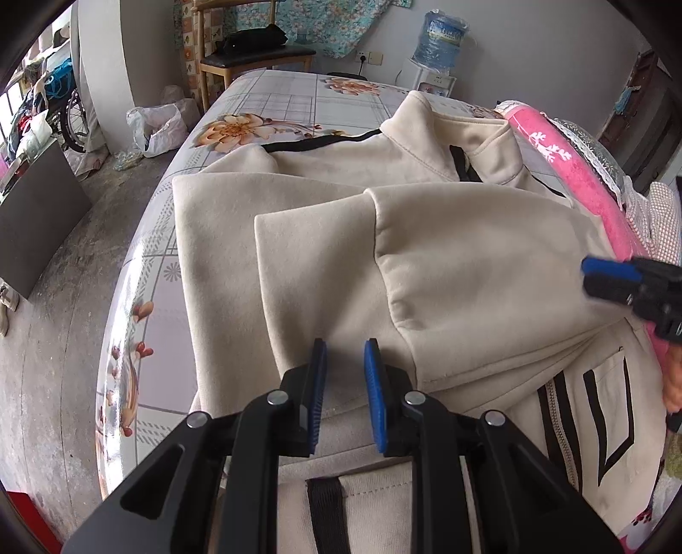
(1) Based on this photo, what's the distance between pixel (x=327, y=475) and pixel (x=290, y=498), in inches?
Solution: 0.9 inches
(2) Distance from camera to pixel (x=290, y=498): does it exceed 7 inches? (yes/no)
Solution: no
(3) farther from camera: pixel (x=336, y=268) or pixel (x=226, y=167)?
Solution: pixel (x=226, y=167)
(4) Which is farther away in this picture, pixel (x=327, y=475) or pixel (x=400, y=76)?
Solution: pixel (x=400, y=76)
(5) What distance separates pixel (x=183, y=274) from the camera, in inches?
Solution: 4.9 inches
(6) How much distance separates the camera from pixel (x=125, y=209), in inches?
Solution: 28.8 inches
(7) What's the 3D distance pixel (x=226, y=167) to pixel (x=336, y=268), in inches?
Solution: 4.9 inches
(8) Using depth, how far is pixel (x=400, y=76) from pixel (x=125, y=209), in inches?
Solution: 66.3 inches
